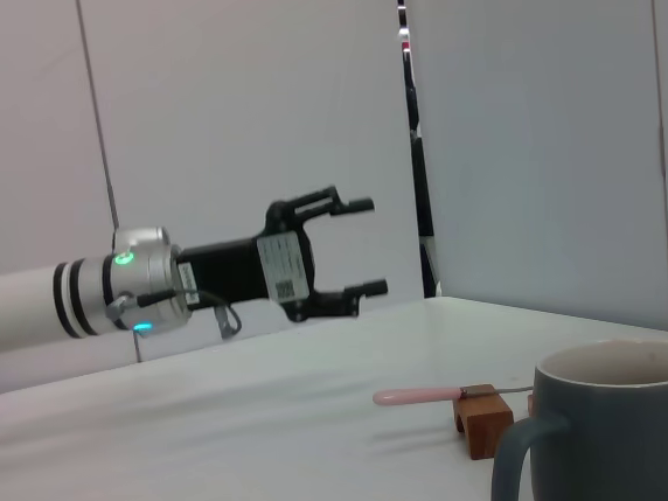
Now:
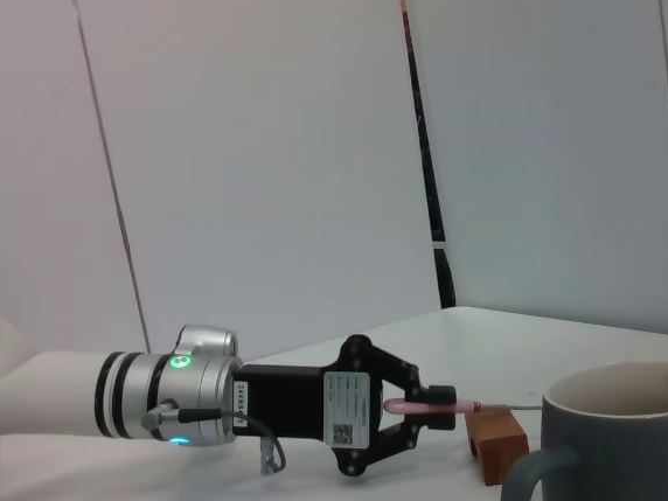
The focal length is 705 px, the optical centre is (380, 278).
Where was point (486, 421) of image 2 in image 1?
[472, 399]
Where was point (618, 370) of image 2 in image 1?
[606, 348]
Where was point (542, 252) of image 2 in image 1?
[527, 245]
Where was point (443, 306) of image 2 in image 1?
[425, 296]
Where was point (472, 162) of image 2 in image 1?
[461, 154]
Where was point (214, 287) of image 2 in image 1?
hidden
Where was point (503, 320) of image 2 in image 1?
[486, 311]
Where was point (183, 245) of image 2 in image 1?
[172, 223]
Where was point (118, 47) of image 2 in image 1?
[114, 21]
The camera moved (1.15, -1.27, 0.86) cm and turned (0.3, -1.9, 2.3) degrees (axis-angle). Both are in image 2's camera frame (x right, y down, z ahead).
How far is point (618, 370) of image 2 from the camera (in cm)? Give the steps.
In image 1: (606, 348)
Lens distortion: small
With the camera's turn undone = (606, 348) rotated by (-0.3, 1.9, -2.3) degrees = (635, 343)
Parallax in y = 343 - 370 = -27 px
Pixels from centre = 343 - 278 = 65 px
Depth = (focal length · move down - pixels from centre · move ahead) / parallax = (705 · (-1.27) - 65 · 0.86) / (-27) = (-895.35 - 55.9) / (-27) = -951.25 / (-27) = 35.2 cm
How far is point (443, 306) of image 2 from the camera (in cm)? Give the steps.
In image 1: (425, 296)
Lens distortion: small
With the camera's turn undone = (425, 296) rotated by (-0.3, 1.9, -2.3) degrees = (449, 297)
Parallax in y = 297 - 306 = -9 px, too small to triangulate
Depth by eye ≈ 102.0 cm
